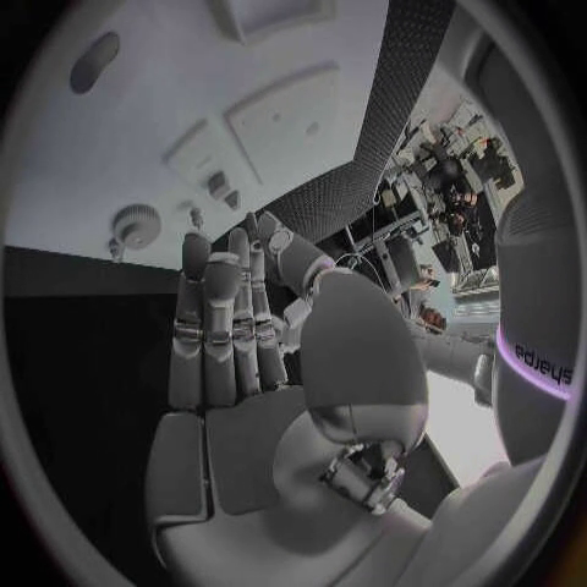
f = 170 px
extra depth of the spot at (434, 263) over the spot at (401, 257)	1233 millimetres
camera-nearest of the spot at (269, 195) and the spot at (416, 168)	The spot at (269, 195)
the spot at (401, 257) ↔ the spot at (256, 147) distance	1336 millimetres
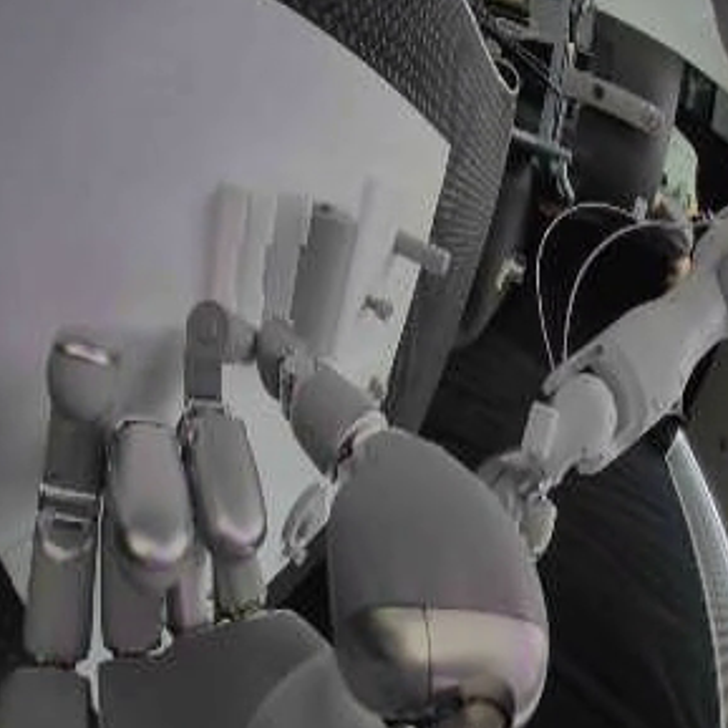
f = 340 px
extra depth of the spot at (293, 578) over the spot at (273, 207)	260 millimetres
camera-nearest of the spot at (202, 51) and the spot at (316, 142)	The spot at (202, 51)
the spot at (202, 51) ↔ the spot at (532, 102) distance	1328 millimetres
